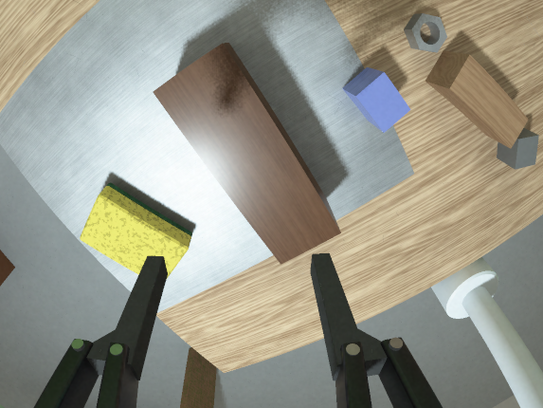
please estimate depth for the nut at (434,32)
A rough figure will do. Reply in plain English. The nut at (434,32) appears at a camera distance of 0.24 m.
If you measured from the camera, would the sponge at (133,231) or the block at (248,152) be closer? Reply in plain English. Out of the sponge at (133,231) and the block at (248,152), closest to the camera is the block.
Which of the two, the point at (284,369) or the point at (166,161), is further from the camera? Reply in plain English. Between the point at (284,369) and the point at (166,161), the greater distance from the camera belongs to the point at (284,369).
